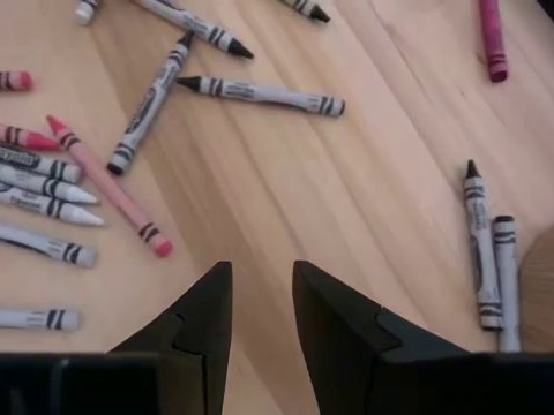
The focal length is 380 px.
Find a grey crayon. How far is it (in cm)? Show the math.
Location: (480, 232)
Opposite edges: (471, 160), (492, 329)
Size in pixels = sqrt((492 - 471)^2 + (329 - 160)^2) = 170 px
True size ≈ 8.7 cm
Depth = focal length * true size / size in pixels = 380 * 8.7 / 170 = 19.4 cm
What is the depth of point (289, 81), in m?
0.21
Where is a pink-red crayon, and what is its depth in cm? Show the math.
Location: (83, 156)
Opposite edges: (49, 117), (168, 254)
Size in pixels = sqrt((168 - 49)^2 + (254 - 117)^2) = 181 px
True size ≈ 9.2 cm
Depth = focal length * true size / size in pixels = 380 * 9.2 / 181 = 19.3 cm
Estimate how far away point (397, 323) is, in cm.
6.8
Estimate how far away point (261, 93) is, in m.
0.20
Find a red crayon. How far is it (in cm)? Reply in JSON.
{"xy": [495, 50], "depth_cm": 22.3}
